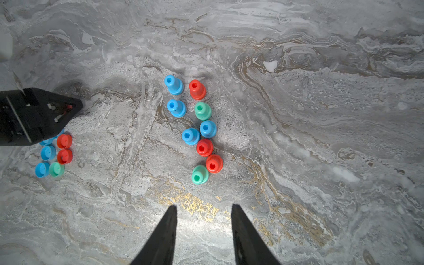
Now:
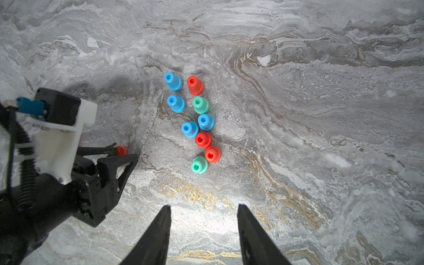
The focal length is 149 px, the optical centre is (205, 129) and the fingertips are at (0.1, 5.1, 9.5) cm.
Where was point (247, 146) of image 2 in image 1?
[251, 155]
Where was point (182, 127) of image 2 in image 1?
[183, 134]
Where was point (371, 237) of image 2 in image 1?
[378, 256]
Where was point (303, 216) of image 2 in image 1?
[307, 232]
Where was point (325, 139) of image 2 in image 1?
[333, 151]
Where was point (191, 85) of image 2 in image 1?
[193, 89]
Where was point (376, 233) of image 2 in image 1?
[383, 252]
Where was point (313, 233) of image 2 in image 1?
[318, 250]
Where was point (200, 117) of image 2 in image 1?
[202, 124]
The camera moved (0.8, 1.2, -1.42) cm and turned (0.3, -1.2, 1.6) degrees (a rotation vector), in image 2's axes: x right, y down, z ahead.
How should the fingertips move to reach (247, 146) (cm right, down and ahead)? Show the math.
Match in image 1: (251, 155)
Lens distortion: small
Corrected for the turn = (251, 155) rotated by (-0.3, 1.2, -1.6) degrees = (255, 155)
Shift in y = 155 − 146 = 9 px, too small to triangulate
Estimated depth ≈ 24.2 cm
Right of the camera ≈ 6.8 cm
Down from the camera ≈ 2.5 cm
Offset = (right, down, depth) − fingertips = (6.8, 2.5, 24.2) − (0.1, 5.1, 9.5) = (6.7, -2.6, 14.7) cm
Between the fingers? no
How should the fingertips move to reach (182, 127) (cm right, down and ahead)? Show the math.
Match in image 1: (183, 134)
Lens distortion: small
Corrected for the turn = (183, 134) rotated by (-0.3, 1.2, -1.6) degrees = (186, 135)
Shift in y = 135 − 127 = 8 px, too small to triangulate
Estimated depth ≈ 22.8 cm
Right of the camera = (x − centre x) × depth / focal length = (182 − 205) × 22.8 / 149 = -3.5 cm
Down from the camera = (y − centre y) × depth / focal length = (127 − 129) × 22.8 / 149 = -0.3 cm
Offset = (right, down, depth) − fingertips = (-3.5, -0.3, 22.8) − (0.1, 5.1, 9.5) = (-3.6, -5.4, 13.3) cm
Between the fingers? no
